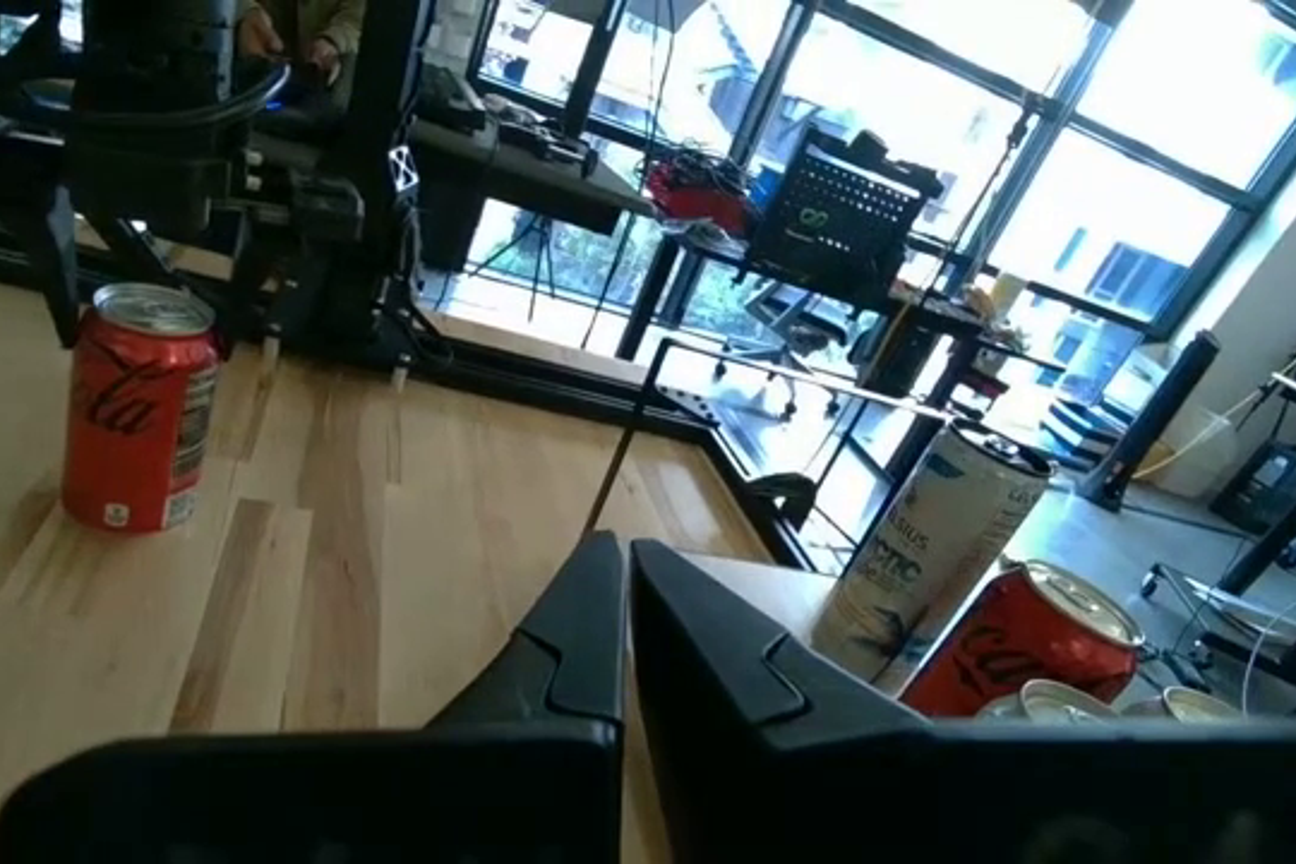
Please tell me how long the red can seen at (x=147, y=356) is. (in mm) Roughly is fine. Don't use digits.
one hundred thirty millimetres

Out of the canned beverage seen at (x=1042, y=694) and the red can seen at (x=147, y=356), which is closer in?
the canned beverage

